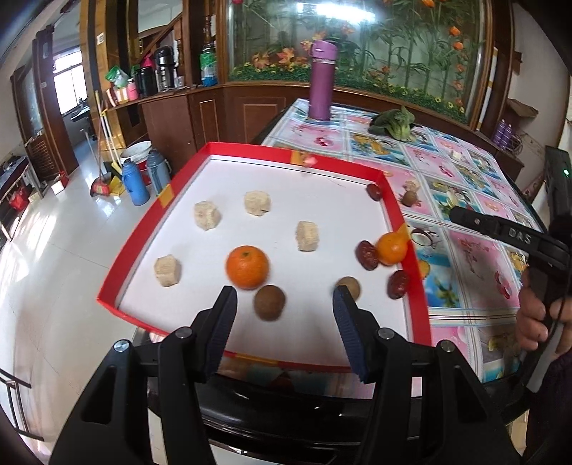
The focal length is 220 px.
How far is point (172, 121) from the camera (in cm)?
121.5
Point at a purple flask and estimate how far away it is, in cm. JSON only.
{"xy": [322, 52], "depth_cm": 38.7}
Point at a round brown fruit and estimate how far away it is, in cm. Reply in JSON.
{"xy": [398, 283], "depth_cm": 17.5}
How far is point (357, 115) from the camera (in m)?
0.583
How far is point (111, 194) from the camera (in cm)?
152.8
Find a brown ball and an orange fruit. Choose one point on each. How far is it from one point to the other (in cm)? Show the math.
Brown ball: pixel (269, 299), depth ≈ 15.1 cm
Orange fruit: pixel (247, 262), depth ≈ 15.6 cm
Gap across the image ≈ 3.0 cm
Depth gap = 15.6 − 15.1 = 0.5 cm
Total distance = √(gap across the image² + depth gap²) = √(3.0² + 0.5²) = 3.0 cm
